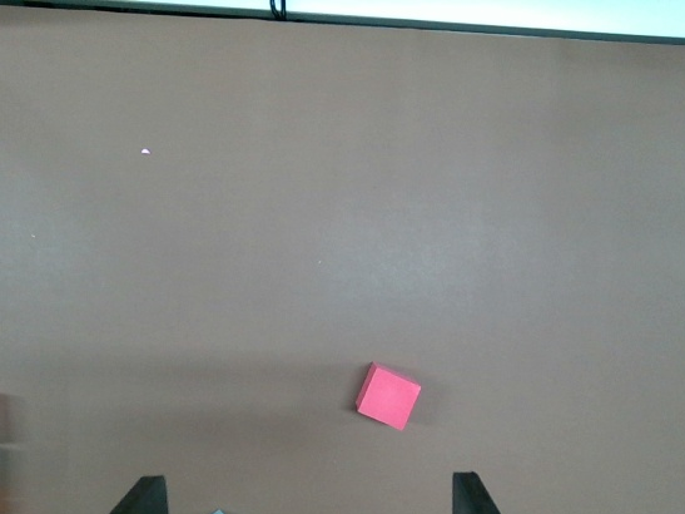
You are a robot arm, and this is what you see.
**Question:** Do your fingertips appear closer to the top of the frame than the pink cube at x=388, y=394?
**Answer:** No.

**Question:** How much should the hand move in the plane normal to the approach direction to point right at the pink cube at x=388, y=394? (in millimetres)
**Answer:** It's 69mm to the right and 99mm down in the gripper's frame.

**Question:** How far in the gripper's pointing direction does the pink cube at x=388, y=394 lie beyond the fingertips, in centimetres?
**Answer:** I'd say 41.2cm.

